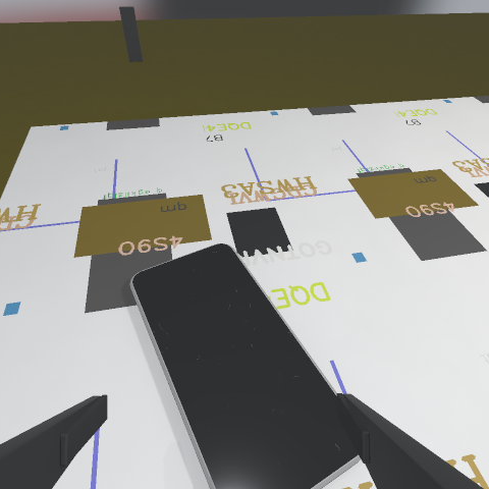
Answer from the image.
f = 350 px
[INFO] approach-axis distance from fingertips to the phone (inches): 2.2
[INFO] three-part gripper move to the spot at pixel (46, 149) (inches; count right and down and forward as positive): [-7.6, -6.6, 8.4]
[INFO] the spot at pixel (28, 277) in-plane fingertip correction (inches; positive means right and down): [-5.5, -1.7]
